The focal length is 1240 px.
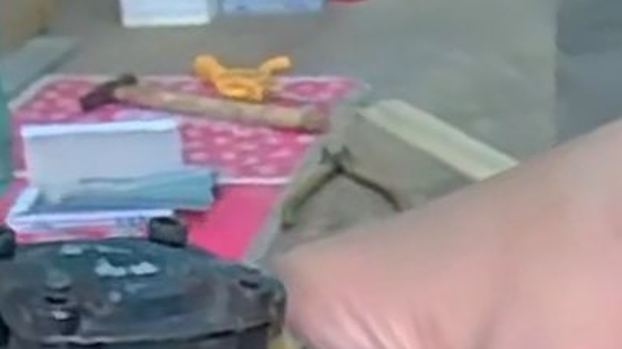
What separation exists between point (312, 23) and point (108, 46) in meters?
0.24

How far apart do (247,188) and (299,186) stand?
0.04 meters

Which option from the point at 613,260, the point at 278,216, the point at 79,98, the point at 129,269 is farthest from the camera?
the point at 79,98

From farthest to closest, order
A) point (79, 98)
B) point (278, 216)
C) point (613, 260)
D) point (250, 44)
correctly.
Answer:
point (250, 44), point (79, 98), point (278, 216), point (613, 260)

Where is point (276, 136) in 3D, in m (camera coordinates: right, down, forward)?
(-0.030, -0.033, 1.078)

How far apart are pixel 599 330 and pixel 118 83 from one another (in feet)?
3.30

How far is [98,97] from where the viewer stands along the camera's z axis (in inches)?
47.33

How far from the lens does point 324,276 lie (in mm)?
266

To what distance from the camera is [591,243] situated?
25.0 centimetres

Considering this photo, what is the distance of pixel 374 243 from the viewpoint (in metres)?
0.27

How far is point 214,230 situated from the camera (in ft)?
3.22

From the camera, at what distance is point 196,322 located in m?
0.21

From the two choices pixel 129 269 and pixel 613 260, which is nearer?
pixel 129 269

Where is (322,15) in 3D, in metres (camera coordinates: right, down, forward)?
(0.013, -0.189, 1.481)

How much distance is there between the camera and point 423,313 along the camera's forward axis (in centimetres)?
25.6

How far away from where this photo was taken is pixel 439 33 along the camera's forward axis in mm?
1311

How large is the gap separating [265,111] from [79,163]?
0.743ft

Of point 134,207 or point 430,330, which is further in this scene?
point 134,207

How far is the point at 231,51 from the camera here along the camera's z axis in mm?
1351

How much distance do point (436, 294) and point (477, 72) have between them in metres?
0.99

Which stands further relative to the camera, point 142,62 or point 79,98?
point 142,62

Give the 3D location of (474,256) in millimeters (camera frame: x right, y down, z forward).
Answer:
(34, 17, 260)

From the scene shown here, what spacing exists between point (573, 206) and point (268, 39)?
1132 mm
